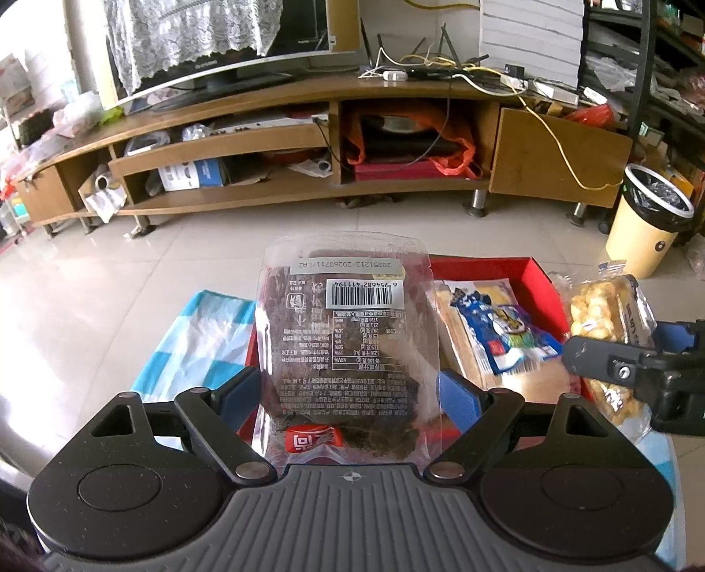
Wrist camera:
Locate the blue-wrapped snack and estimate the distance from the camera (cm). column 498, row 325, 24.8 centimetres
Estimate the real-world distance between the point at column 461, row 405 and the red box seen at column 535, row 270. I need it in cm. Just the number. 25.6
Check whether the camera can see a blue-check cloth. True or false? True.
